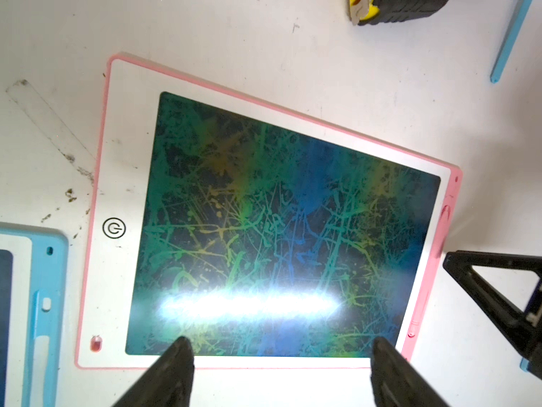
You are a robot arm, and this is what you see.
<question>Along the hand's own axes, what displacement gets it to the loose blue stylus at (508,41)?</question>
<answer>20.6 cm right, 12.0 cm up, 19.7 cm forward</answer>
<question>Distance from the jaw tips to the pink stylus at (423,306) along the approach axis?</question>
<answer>11.2 cm</answer>
